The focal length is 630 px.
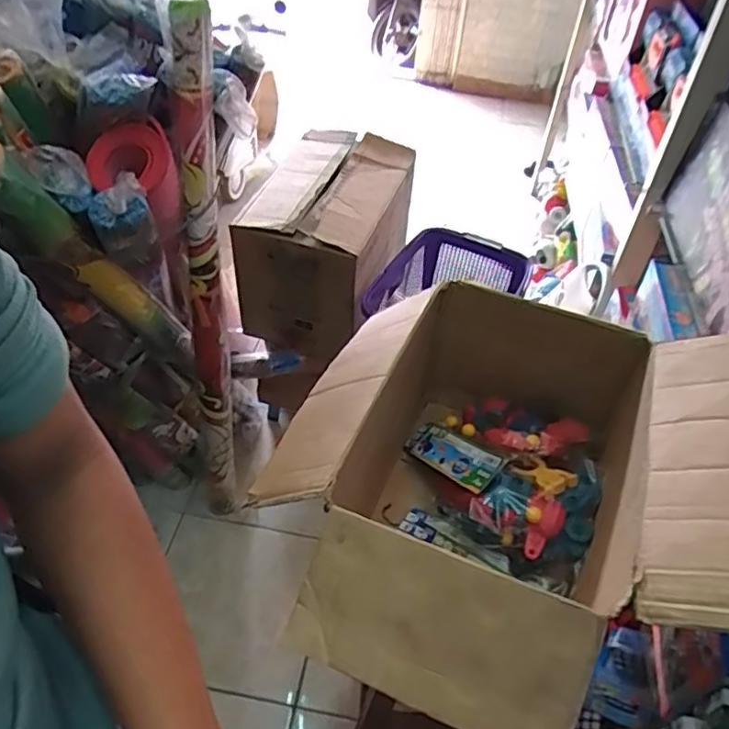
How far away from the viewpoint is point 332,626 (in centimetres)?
59.9

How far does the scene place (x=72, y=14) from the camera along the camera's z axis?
1085 mm

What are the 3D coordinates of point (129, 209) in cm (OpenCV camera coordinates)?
(-33.8, -22.3, 91.0)

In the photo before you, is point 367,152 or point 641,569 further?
point 367,152

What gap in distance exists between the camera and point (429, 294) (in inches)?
33.94

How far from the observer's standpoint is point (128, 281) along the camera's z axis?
111.2 centimetres

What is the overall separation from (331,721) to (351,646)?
3.068 feet

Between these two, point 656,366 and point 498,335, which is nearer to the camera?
point 656,366

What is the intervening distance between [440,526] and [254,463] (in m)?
1.132

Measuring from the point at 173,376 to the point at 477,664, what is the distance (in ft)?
3.469

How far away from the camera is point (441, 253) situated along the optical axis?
162.1 centimetres

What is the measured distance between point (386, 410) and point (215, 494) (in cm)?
79.8

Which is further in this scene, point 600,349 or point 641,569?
point 600,349

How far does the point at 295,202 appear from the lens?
4.582ft

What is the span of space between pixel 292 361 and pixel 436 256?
483 millimetres

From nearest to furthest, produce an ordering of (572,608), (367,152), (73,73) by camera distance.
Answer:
(572,608) < (73,73) < (367,152)

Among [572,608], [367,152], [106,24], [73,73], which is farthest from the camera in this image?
[367,152]

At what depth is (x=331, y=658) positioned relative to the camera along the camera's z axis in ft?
1.955

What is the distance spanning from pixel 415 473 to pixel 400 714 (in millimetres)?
475

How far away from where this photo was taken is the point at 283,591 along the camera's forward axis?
5.295 ft

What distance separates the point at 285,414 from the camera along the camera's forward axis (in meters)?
1.972

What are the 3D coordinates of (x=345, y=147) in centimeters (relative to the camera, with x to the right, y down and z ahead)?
(-4.7, -54.5, 158.2)

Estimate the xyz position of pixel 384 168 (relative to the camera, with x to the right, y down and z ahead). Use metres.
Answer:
(0.048, -0.479, 1.542)
